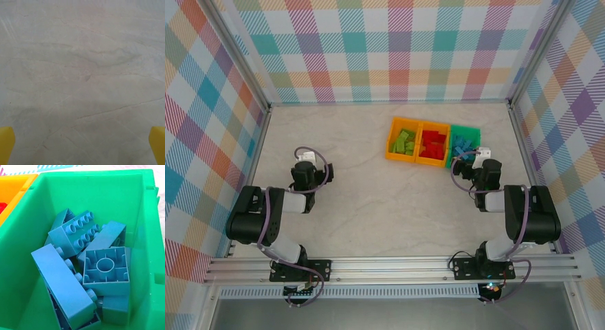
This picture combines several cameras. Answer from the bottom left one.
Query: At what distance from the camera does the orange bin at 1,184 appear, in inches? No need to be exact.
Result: That's 8 inches.
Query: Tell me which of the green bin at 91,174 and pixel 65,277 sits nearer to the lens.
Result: Pixel 65,277.
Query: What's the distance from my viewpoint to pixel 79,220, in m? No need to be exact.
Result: Pixel 79,220 sits about 0.18 meters away.
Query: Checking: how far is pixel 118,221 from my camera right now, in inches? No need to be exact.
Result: Depth: 8 inches.
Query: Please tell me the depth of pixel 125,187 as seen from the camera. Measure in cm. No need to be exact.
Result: 18 centimeters from the camera.
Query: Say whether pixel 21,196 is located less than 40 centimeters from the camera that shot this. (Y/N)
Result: Y.
